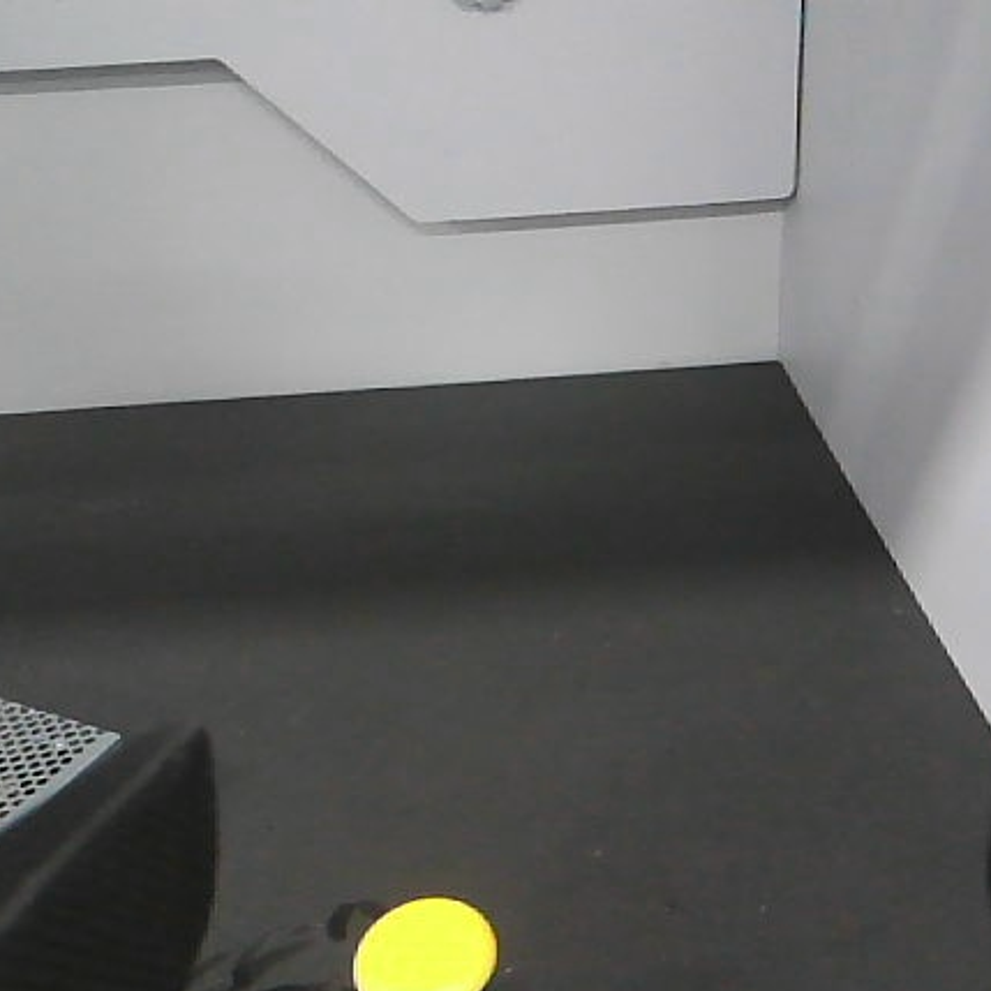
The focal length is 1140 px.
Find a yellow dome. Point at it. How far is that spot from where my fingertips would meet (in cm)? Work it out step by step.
Where the fingertips would meet: at (608, 801), depth ≈ 12.0 cm
Yellow dome: at (428, 957), depth ≈ 31.2 cm
Forward = object depth − fingertip depth = 31.2 − 12.0 = 19.2 cm
Right of the fingertips ≈ -4.9 cm
Down from the fingertips ≈ 9.0 cm
Distance = √(forward² + right² + down²) = √(19.2² + (-4.9)² + 9.0²) = 21.8 cm
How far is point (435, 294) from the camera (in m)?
0.828
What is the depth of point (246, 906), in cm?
42.8
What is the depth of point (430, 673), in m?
0.549
